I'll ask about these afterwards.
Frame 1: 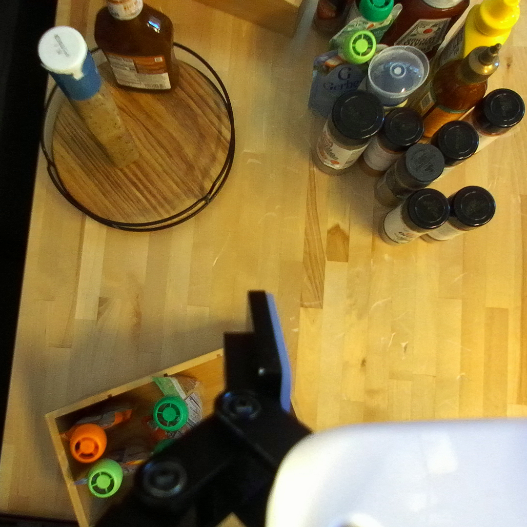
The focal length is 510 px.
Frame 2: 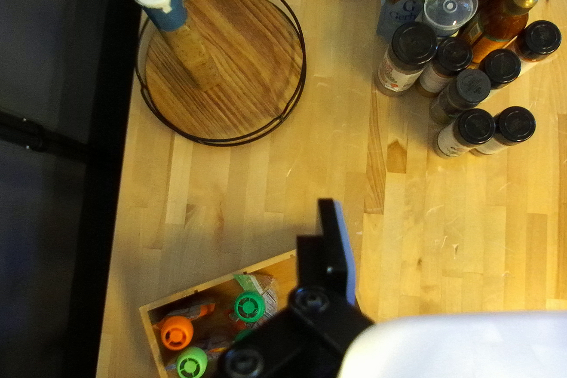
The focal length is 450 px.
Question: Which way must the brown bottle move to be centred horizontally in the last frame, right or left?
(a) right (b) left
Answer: b

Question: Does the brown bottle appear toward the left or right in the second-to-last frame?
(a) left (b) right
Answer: a

